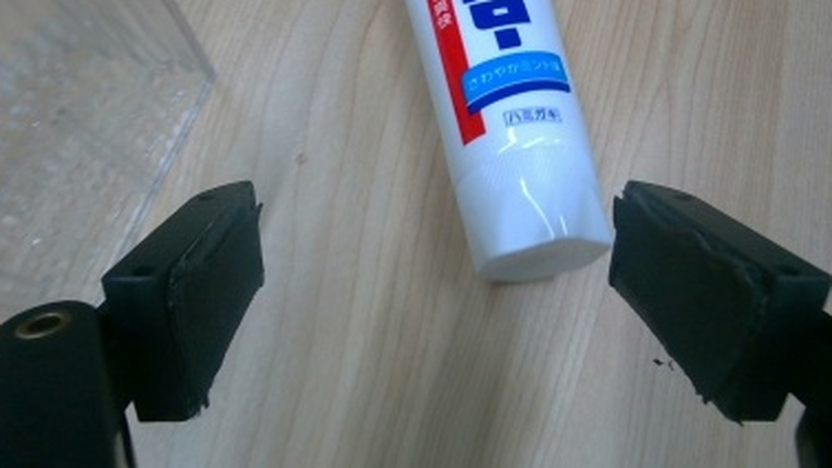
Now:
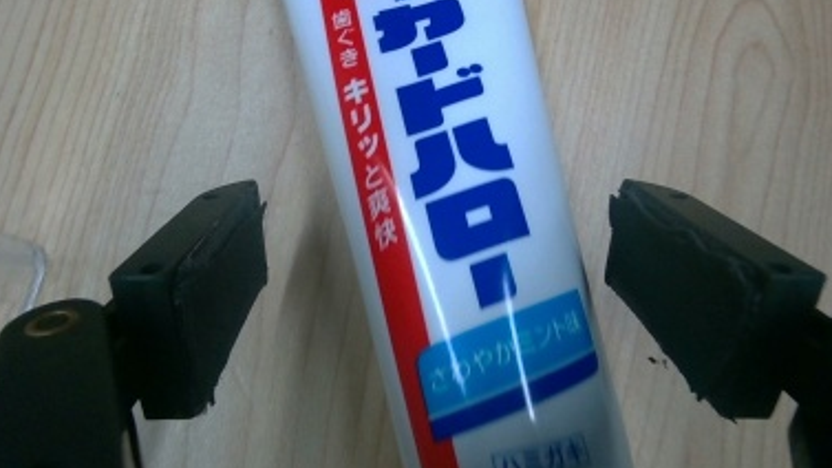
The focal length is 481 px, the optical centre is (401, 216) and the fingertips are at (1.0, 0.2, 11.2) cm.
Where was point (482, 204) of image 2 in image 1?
[503, 6]
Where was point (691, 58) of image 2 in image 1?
out of view
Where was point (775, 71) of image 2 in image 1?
out of view
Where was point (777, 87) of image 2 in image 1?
out of view
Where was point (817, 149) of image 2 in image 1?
[736, 29]
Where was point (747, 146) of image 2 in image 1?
[687, 26]
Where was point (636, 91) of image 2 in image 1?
out of view
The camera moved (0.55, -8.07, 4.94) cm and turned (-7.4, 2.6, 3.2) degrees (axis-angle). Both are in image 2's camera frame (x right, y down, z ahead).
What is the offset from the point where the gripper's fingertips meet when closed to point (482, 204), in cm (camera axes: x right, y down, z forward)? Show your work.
Match in image 1: (503, 6)
Lens distortion: small
Without the rotation = (503, 6) rotated by (7.4, -2.6, -3.2) degrees = (472, -76)
Parallax in y = -76 - 204 = -280 px
Pixels from centre = -76 - 216 = -292 px
Depth = (focal length × move down - pixels from centre × move ahead) / parallax = (481 × (-8.07) - (-292) × 4.94) / (-280) = (-3881.67 - (-1442.48)) / (-280) = -2439.19 / (-280) = 8.7 cm
Right of the camera = (x - centre x) × depth / focal length = (482 - 401) × 8.7 / 481 = 1.5 cm
Down from the camera = (y - centre y) × depth / focal length = (204 - 216) × 8.7 / 481 = -0.2 cm
From the fingertips = (right, down, depth) - fingertips = (1.5, -0.2, 8.7) - (1.0, 0.2, 11.2) = (0.5, -0.4, -2.5) cm
Would the fingertips close on that exact spot? maybe
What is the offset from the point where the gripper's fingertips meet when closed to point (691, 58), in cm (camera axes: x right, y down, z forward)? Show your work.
Match in image 1: out of view, so can't triangulate
Estimated depth ≈ 12.4 cm
Right of the camera = (x - centre x) × depth / focal length = (691 - 401) × 12.4 / 481 = 7.5 cm
Down from the camera = (y - centre y) × depth / focal length = (58 - 216) × 12.4 / 481 = -4.1 cm
From the fingertips = (right, down, depth) - fingertips = (7.5, -4.1, 12.4) - (1.0, 0.2, 11.2) = (6.5, -4.3, 1.2) cm
Would the fingertips close on that exact spot? no
